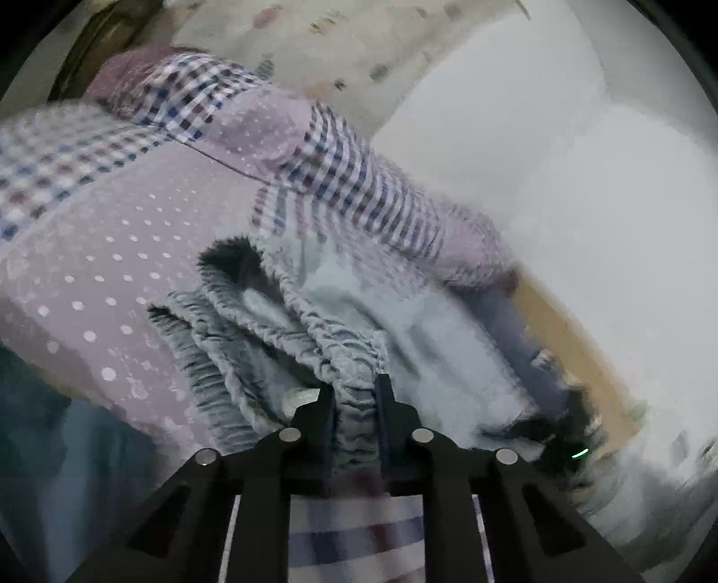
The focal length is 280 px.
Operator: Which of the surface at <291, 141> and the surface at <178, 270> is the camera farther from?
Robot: the surface at <291, 141>
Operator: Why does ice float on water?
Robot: Ice floats because it is less dense than liquid water.
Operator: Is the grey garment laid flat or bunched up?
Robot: Bunched up
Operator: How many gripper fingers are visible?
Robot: Two
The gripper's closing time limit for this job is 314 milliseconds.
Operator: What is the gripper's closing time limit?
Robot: The gripper's closing time limit is 314 milliseconds.
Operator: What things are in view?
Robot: A grey garment with ribbed edges, patchwork bedding, a patterned cloth, white walls and a black two-fingered gripper are in view.
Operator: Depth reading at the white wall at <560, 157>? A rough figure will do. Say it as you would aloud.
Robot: one thousand two hundred eighty-two millimetres
